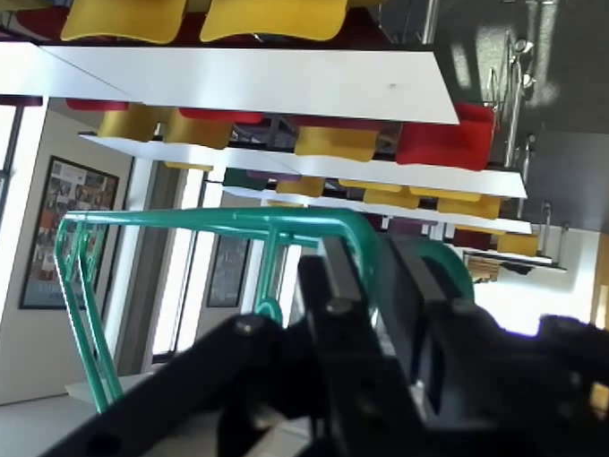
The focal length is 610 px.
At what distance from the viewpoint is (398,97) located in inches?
88.87

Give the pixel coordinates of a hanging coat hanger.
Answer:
[217,217]

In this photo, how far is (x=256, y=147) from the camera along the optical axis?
4140mm

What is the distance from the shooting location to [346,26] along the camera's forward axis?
213.3cm

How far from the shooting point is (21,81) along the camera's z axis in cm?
297.7

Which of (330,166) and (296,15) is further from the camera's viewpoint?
(330,166)

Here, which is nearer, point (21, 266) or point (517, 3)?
point (517, 3)

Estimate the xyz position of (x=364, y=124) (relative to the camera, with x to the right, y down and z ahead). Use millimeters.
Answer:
(292, -526, 3104)

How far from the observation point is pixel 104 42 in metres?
2.208

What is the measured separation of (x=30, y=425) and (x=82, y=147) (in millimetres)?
2357

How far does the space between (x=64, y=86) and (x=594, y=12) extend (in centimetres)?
257.4

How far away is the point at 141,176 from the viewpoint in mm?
6165

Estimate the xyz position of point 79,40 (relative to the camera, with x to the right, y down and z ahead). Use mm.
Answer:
(-854, -712, 2227)

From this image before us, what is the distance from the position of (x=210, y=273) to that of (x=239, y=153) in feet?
11.330

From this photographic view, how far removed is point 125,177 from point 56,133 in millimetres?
1074

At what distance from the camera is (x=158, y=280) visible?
21.415 feet

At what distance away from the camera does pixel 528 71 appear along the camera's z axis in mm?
3859

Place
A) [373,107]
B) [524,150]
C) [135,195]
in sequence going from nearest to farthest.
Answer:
[373,107], [524,150], [135,195]
